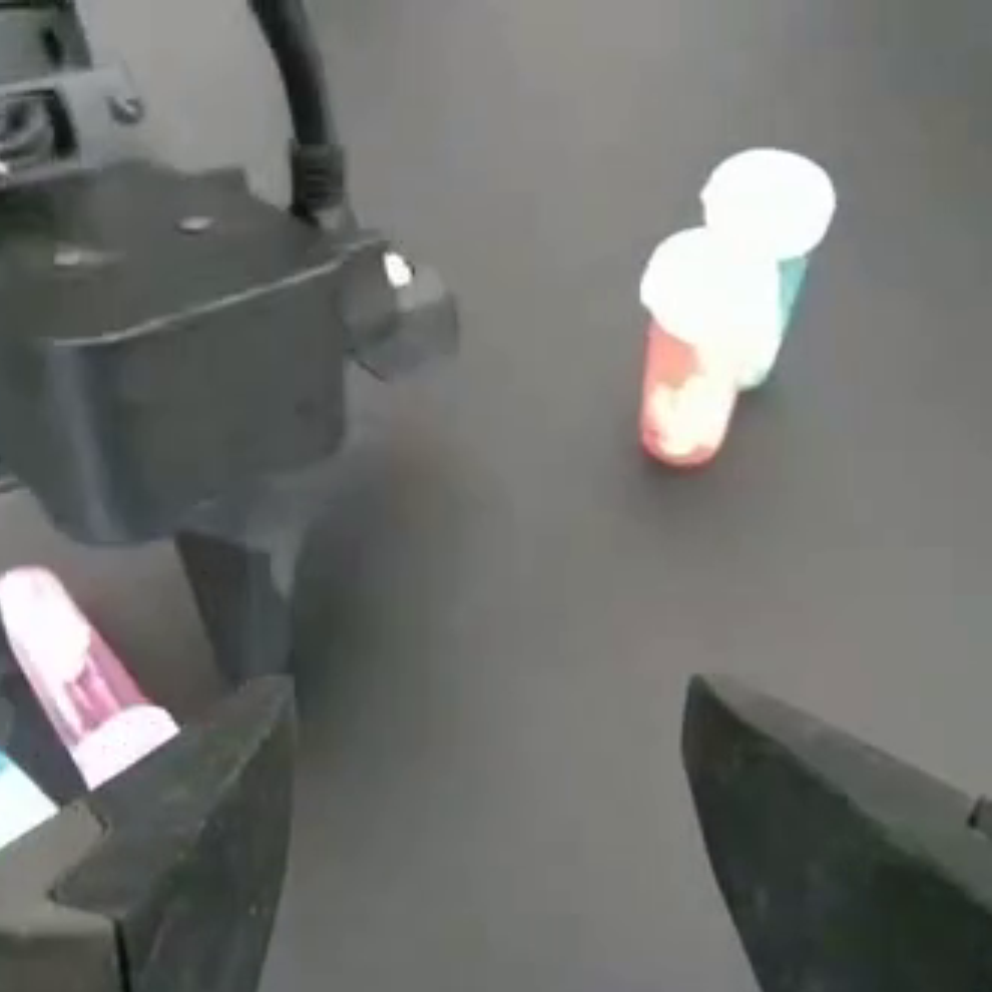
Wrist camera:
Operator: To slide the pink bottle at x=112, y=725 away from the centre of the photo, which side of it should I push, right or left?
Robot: Right
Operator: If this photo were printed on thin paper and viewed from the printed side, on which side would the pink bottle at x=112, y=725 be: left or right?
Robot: Left
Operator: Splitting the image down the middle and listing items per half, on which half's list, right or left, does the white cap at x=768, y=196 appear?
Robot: Right
